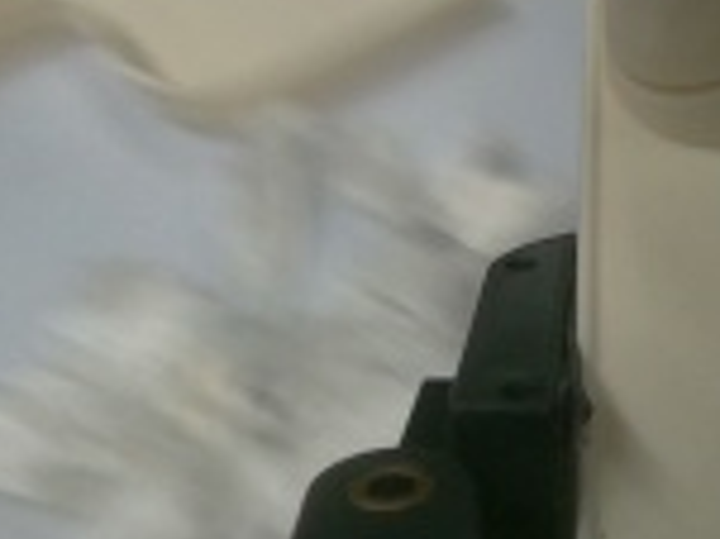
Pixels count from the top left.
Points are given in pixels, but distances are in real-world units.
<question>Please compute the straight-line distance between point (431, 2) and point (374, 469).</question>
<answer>around 24.7 cm</answer>
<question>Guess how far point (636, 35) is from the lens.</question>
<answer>around 8.8 cm</answer>
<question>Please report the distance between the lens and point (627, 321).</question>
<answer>around 8.7 cm</answer>
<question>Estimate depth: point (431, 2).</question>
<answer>around 30.6 cm</answer>
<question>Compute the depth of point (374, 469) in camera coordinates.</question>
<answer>around 7.8 cm</answer>
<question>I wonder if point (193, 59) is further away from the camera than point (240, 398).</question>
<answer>yes</answer>
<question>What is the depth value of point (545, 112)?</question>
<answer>around 28.5 cm</answer>
